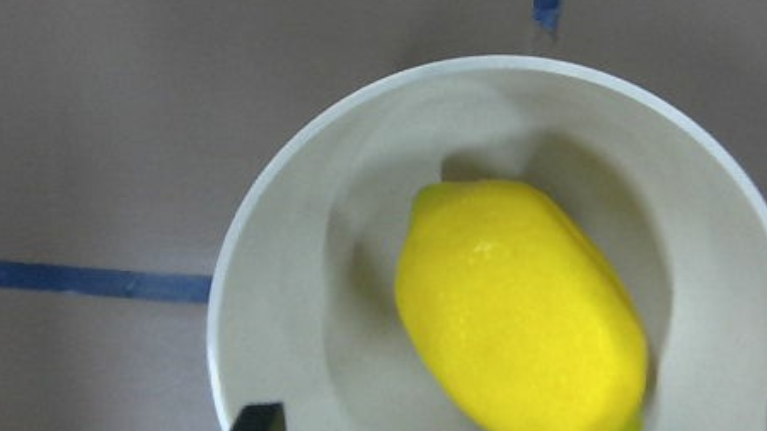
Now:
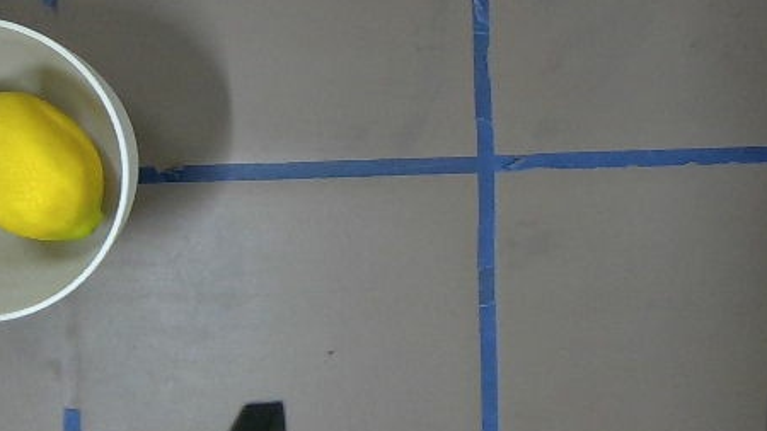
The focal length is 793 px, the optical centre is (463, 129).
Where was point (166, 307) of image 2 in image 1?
out of view
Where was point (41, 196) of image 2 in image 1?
[589, 397]
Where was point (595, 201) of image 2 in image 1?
out of view
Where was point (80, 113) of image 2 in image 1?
[585, 212]
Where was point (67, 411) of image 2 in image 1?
out of view
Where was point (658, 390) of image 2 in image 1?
out of view
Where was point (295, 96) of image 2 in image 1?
out of view
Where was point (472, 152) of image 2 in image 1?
out of view
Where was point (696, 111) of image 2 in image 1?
out of view
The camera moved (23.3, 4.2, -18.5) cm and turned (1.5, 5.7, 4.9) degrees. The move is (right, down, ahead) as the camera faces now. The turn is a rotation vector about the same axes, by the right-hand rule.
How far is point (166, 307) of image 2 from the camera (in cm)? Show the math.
Match in image 1: out of view, so can't triangulate
Estimated depth ≈ 46.6 cm
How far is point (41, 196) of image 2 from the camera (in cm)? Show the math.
Match in image 1: (589, 397)
Lens distortion: small
With the camera's turn undone = (589, 397) rotated by (-1.5, -5.7, -4.9) degrees = (533, 409)
Parallax in x = 533 − 41 = 492 px
Pixels from centre = 533 − 463 = 70 px
Depth = (focal length × move right − pixels from centre × move ahead) / parallax = (793 × 23.3 − 70 × (-18.5)) / 492 = (18476.9 − (-1295)) / 492 = 19771.9 / 492 = 40.2 cm
